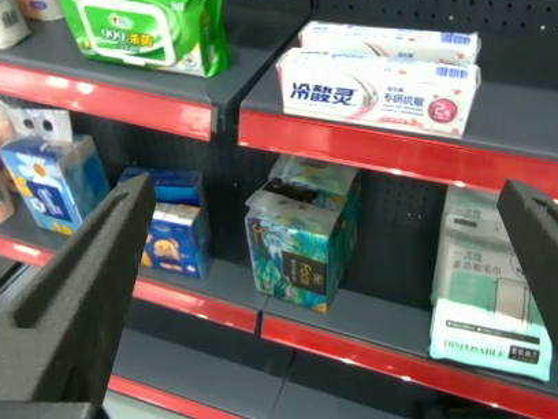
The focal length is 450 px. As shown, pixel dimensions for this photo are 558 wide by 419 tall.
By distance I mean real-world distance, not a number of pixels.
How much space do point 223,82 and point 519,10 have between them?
1.281 feet

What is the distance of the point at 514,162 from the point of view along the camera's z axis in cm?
40.4

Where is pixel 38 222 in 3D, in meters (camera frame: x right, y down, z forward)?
(-0.434, 0.024, 0.827)

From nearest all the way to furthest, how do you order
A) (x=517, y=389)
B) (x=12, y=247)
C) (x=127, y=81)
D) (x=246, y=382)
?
(x=127, y=81), (x=517, y=389), (x=12, y=247), (x=246, y=382)

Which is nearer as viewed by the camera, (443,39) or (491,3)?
(443,39)

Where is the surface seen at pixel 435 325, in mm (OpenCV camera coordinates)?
(229, 169, 644)

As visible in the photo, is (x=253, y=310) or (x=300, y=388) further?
(x=300, y=388)

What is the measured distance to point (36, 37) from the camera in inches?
23.53

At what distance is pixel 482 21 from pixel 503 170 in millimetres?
283

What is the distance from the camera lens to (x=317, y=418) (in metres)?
0.900

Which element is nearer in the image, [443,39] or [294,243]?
[443,39]

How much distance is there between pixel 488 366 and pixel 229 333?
589mm

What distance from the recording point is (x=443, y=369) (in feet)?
2.083

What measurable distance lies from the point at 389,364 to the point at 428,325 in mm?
92

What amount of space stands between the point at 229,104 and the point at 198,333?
2.277 ft

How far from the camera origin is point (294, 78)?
437mm

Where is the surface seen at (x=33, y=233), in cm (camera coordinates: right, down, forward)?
(-45.0, 4.5, 83.8)

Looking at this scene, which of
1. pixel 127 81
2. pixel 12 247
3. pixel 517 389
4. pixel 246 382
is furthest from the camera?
pixel 246 382

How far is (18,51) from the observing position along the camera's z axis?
1.873 ft

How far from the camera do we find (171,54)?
498 mm

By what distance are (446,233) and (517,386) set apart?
0.239m

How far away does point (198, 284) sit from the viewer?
74.8 cm

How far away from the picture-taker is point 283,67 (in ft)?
1.421
